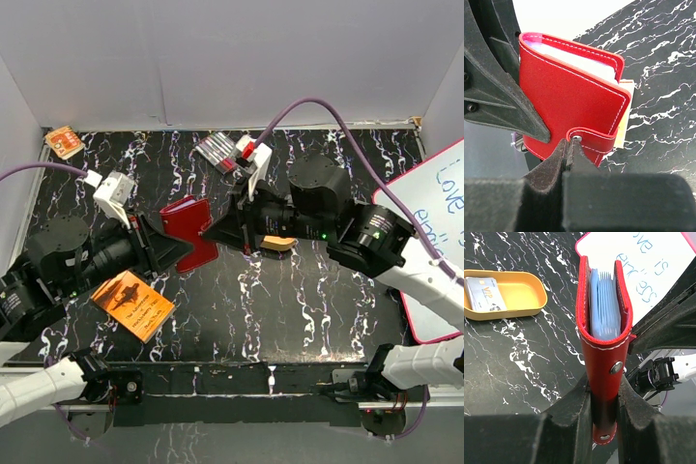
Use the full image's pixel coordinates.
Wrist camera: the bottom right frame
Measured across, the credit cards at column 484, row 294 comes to 2.5 inches.
